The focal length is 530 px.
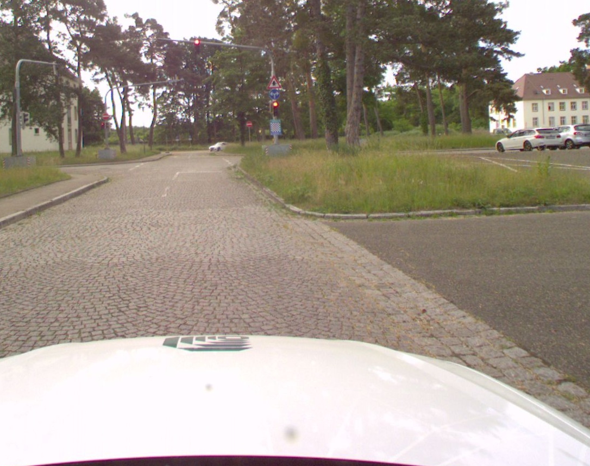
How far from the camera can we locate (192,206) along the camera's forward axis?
483 inches

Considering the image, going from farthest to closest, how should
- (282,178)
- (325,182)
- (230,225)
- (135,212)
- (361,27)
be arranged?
(361,27) > (282,178) > (325,182) > (135,212) > (230,225)

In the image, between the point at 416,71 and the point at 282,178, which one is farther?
the point at 416,71

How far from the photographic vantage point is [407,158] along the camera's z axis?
1522cm

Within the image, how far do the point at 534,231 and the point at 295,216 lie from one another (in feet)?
14.0

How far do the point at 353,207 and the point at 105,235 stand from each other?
498cm

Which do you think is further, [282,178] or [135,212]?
[282,178]

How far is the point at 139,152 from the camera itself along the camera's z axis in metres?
52.0

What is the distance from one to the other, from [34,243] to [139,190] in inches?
328

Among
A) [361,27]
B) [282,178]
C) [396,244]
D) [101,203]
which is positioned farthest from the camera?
[361,27]

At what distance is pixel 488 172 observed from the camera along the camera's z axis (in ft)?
42.1

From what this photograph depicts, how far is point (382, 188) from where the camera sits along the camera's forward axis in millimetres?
11637

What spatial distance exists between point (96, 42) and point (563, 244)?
142ft

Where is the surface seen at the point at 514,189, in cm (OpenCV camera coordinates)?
(432, -97, 1171)

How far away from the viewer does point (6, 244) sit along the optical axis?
26.3 feet

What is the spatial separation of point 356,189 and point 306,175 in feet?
6.44

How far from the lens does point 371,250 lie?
7.60 meters

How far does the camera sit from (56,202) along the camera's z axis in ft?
45.9

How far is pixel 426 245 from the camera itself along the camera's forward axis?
7.66 metres

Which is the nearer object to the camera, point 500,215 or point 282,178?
point 500,215

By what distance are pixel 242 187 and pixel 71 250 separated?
10270 millimetres

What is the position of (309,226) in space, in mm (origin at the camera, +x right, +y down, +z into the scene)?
(180, -138, 9702)

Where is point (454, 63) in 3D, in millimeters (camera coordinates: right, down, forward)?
(8233, -8927, 28736)
